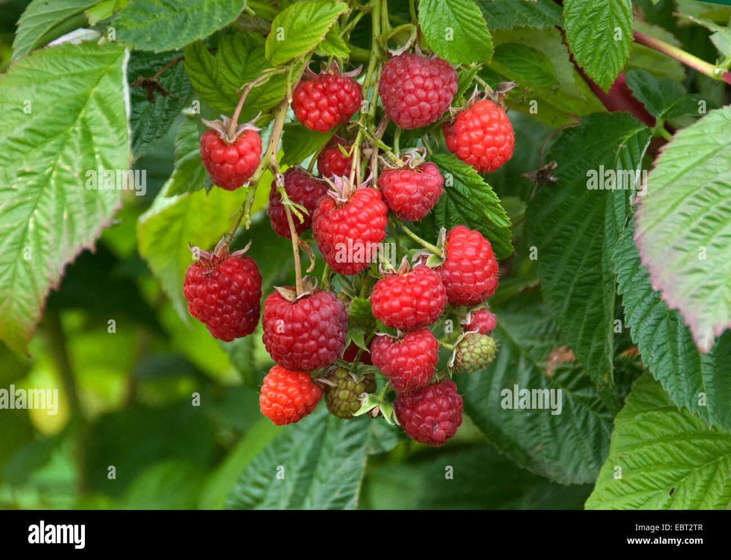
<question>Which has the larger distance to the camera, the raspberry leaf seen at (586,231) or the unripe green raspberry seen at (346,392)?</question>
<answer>raspberry leaf</answer>
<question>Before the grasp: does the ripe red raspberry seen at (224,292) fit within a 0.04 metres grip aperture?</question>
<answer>Yes</answer>
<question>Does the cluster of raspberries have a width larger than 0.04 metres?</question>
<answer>Yes</answer>
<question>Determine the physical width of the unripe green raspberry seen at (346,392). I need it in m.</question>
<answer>0.013</answer>
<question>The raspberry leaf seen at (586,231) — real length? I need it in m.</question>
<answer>0.078</answer>
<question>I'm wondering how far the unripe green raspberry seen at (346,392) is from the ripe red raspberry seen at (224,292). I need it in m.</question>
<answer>0.039</answer>
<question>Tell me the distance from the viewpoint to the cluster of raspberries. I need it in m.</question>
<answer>0.248</answer>
